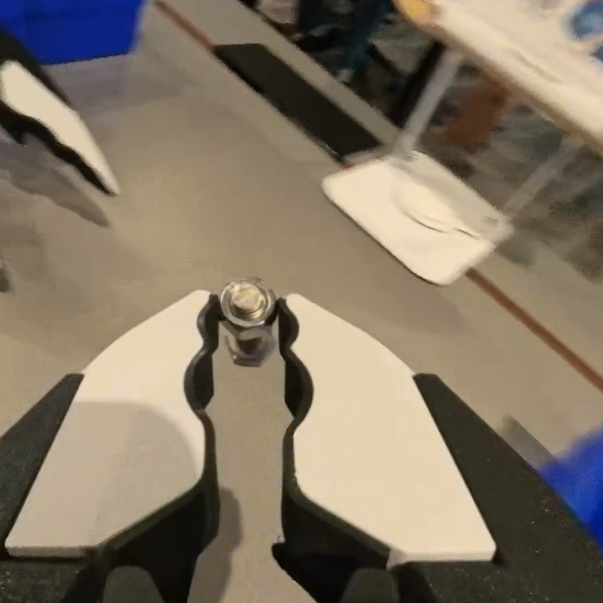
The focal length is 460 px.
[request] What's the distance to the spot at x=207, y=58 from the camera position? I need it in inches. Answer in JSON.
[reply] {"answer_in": 24.2}
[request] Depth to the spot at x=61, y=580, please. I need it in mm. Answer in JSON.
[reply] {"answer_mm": 53}
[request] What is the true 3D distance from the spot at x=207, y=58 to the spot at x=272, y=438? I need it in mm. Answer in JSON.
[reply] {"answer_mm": 523}
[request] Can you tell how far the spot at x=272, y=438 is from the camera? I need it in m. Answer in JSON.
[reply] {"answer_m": 0.298}
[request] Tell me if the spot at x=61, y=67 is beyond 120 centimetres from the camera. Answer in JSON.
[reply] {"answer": false}
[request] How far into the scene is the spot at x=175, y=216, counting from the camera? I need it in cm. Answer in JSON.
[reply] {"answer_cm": 39.8}
